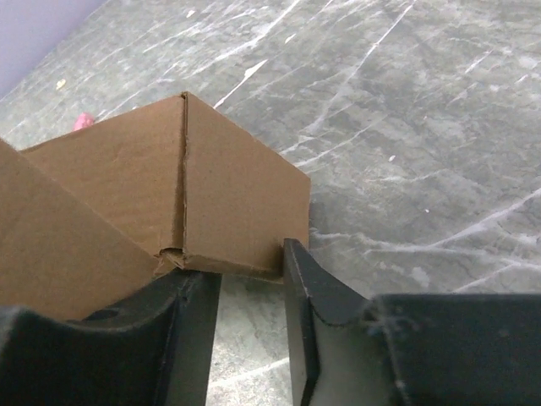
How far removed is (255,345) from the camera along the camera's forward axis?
16.8 centimetres

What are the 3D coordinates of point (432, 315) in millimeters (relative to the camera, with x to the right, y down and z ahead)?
(14, 10, 33)

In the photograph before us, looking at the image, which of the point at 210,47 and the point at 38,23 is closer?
the point at 210,47

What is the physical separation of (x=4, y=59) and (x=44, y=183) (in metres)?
0.721

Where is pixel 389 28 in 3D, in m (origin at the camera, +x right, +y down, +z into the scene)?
(0.076, -0.111, 0.233)

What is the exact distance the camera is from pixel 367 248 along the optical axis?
16.5 centimetres

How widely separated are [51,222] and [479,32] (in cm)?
22.0

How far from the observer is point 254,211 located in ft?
0.442

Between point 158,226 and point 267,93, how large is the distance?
0.583 feet

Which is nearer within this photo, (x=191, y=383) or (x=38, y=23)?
(x=191, y=383)

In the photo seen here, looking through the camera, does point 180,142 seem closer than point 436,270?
Yes

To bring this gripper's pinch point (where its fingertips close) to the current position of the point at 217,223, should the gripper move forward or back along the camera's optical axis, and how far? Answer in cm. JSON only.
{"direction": "back", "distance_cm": 3.3}

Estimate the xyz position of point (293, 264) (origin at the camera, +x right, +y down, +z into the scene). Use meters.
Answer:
(0.007, 0.018, 0.110)

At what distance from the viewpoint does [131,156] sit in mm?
122

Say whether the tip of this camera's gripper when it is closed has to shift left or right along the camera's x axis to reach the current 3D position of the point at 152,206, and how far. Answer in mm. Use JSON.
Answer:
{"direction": "left", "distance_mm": 29}

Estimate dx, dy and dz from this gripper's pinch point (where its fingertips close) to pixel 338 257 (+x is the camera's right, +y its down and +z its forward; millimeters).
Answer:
(38, 7, 21)

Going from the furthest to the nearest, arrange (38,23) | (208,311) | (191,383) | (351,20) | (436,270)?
(38,23), (351,20), (436,270), (208,311), (191,383)

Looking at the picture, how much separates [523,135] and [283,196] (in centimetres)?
10.6

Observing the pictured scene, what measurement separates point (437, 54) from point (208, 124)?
0.149 meters

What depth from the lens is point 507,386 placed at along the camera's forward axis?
0.095ft

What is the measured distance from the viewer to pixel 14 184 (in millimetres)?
75

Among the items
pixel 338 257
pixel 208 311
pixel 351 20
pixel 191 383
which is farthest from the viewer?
pixel 351 20

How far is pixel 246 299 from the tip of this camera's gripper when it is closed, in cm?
4.5

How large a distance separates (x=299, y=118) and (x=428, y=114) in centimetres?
7.7

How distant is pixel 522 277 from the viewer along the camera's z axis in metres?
0.131

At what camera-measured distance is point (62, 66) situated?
548mm

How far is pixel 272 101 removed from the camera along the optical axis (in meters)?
0.252
